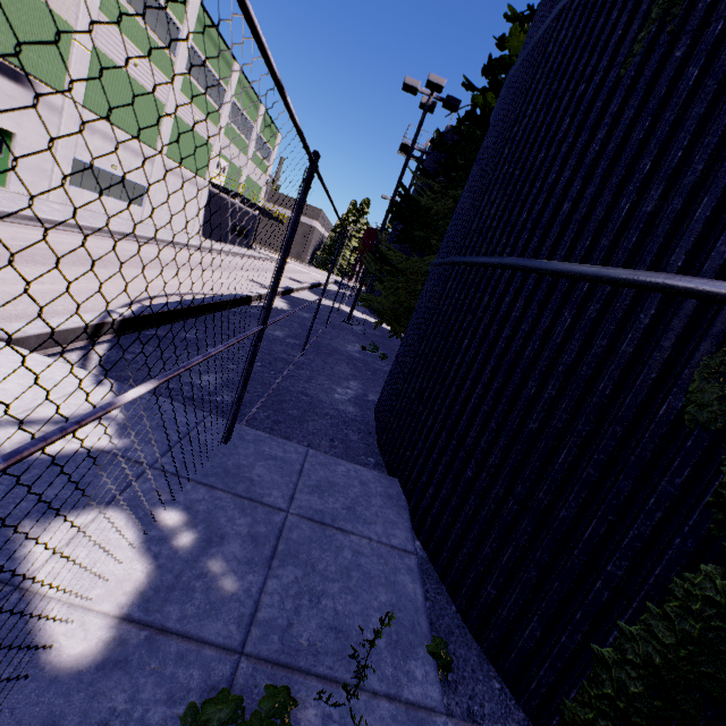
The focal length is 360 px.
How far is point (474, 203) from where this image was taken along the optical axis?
16.5 ft

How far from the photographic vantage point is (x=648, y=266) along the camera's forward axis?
2400 mm

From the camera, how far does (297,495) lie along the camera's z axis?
3527 mm

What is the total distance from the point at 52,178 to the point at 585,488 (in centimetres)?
2591

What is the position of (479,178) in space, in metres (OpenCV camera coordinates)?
(1.70, -2.69, 5.30)

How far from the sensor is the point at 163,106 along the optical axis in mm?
24750

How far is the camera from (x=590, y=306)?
2703mm

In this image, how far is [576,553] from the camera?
2.39 m

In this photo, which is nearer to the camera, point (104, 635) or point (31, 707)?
point (31, 707)

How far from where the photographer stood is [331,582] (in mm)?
2711

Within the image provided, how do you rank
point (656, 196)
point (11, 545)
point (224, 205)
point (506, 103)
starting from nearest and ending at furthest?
1. point (11, 545)
2. point (656, 196)
3. point (506, 103)
4. point (224, 205)

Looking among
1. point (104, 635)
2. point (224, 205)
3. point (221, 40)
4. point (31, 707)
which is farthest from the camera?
point (224, 205)

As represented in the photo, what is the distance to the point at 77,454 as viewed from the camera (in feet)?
9.78

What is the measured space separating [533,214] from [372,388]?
5.49m

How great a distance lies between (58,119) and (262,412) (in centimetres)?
2258

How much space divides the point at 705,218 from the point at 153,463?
440 cm

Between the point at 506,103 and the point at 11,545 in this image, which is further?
the point at 506,103

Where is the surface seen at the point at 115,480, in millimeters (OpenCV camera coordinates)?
(-1959, 928, 2869)

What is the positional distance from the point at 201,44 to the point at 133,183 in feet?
37.8

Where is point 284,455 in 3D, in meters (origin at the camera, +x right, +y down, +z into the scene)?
(-0.89, 1.04, 4.10)

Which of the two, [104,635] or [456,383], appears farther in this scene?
[456,383]

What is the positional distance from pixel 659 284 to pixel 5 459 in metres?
3.21

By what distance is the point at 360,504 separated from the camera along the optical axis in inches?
148
